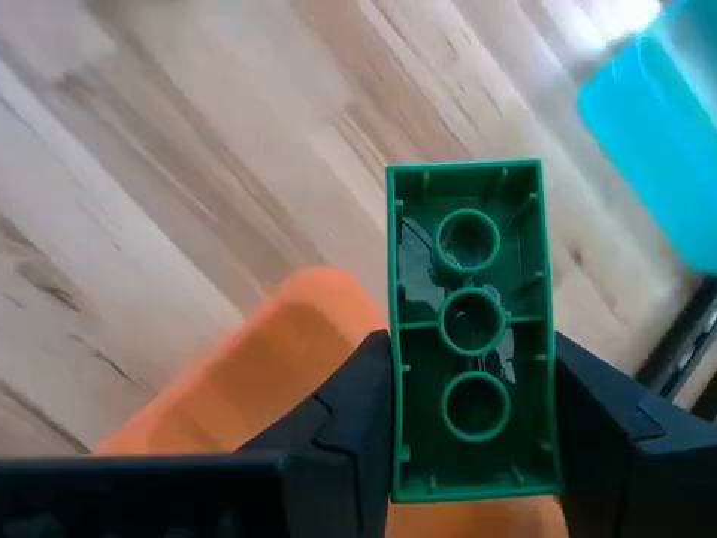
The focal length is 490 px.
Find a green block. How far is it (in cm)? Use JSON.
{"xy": [471, 275], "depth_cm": 9.5}
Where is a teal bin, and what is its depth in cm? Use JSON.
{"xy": [710, 118], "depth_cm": 39.1}
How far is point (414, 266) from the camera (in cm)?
10.1
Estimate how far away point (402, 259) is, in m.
0.101
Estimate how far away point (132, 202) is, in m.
0.232
